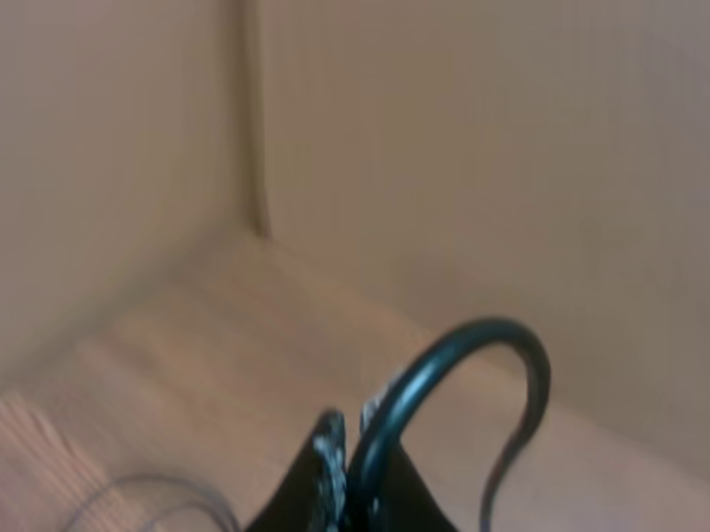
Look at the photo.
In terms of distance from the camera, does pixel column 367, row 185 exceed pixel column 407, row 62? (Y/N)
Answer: Y
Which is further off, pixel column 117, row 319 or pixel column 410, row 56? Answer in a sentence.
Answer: Pixel column 117, row 319 is further.
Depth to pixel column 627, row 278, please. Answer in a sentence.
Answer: It's 438 millimetres away.
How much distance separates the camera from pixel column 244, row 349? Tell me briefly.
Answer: Roughly 612 millimetres.
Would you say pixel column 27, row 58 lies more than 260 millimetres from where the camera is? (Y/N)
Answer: Y
